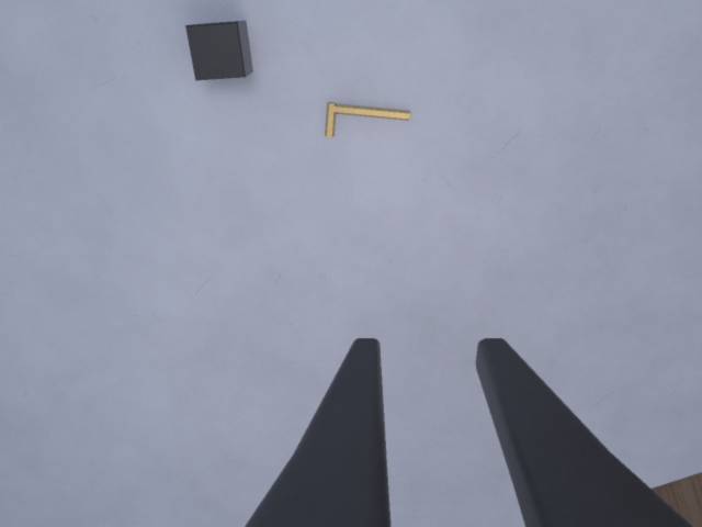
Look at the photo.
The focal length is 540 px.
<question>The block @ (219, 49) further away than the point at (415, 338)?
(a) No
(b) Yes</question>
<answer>(a)</answer>
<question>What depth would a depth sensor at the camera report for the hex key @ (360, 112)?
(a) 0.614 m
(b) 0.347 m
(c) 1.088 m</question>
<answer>(b)</answer>
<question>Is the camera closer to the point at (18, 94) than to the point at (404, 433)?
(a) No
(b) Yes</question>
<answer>(b)</answer>
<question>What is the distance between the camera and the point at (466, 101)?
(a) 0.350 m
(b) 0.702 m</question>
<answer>(a)</answer>
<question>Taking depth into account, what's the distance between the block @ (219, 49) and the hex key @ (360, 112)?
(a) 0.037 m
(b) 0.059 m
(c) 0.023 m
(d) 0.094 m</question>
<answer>(d)</answer>
